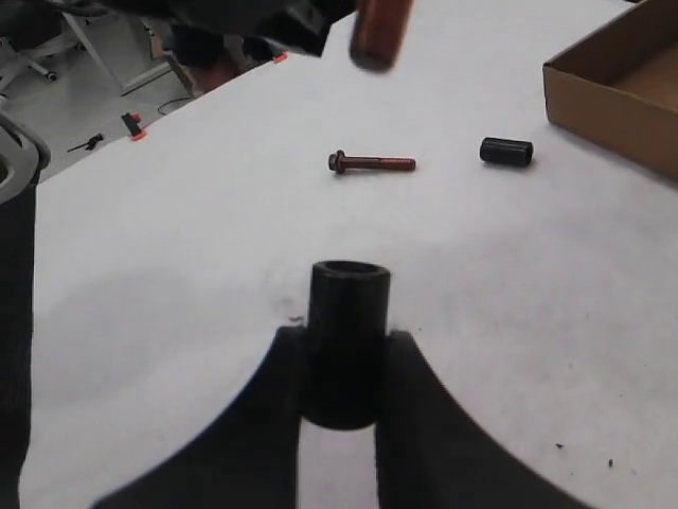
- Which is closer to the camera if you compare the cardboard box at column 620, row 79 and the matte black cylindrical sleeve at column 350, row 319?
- the matte black cylindrical sleeve
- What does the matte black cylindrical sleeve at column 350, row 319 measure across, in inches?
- approx. 0.6 inches
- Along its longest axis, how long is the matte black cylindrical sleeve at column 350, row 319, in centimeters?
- approx. 3.5 centimeters
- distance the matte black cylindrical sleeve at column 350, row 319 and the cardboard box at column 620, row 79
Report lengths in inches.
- approx. 14.7 inches
